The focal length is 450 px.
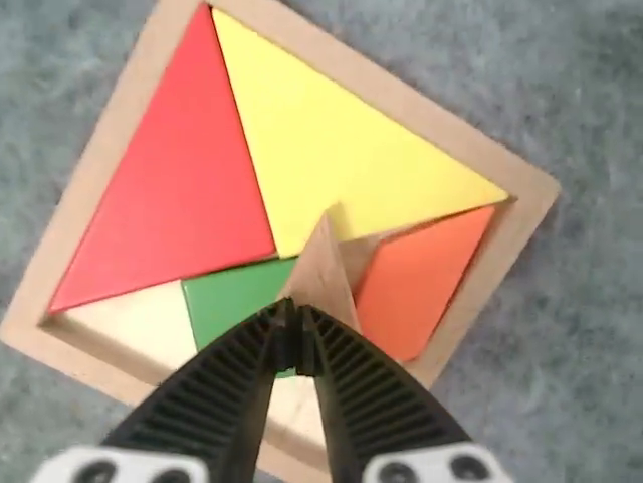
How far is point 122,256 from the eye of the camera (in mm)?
127

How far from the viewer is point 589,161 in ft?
0.444

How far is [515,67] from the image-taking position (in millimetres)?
130

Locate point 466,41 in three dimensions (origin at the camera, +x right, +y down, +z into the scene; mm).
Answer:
(38, -56, 128)

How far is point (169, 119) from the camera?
0.121 meters

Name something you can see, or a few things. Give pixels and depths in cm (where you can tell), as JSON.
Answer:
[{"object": "large yellow triangle", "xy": [332, 151], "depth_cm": 12.4}, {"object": "square wooden tray", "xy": [524, 204], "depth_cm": 13.0}, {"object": "tan triangle", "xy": [324, 264]}, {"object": "large red triangle", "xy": [172, 201], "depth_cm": 12.4}, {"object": "orange parallelogram", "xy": [422, 283], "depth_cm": 13.2}, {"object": "green square", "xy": [232, 307], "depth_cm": 13.1}]

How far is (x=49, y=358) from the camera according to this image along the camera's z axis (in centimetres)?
13.3

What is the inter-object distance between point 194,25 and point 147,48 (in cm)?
1.4

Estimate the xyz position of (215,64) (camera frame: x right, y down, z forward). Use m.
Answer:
(-0.030, -0.046, 0.118)

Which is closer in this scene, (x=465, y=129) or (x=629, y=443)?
(x=465, y=129)

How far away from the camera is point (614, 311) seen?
144 mm

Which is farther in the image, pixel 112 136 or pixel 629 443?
pixel 629 443

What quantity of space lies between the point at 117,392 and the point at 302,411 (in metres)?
0.056

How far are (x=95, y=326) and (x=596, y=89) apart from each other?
6.47 inches

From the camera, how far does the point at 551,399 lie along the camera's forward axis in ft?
0.486

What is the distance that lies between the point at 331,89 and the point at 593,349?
11.5 centimetres

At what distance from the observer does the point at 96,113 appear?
12.9 centimetres
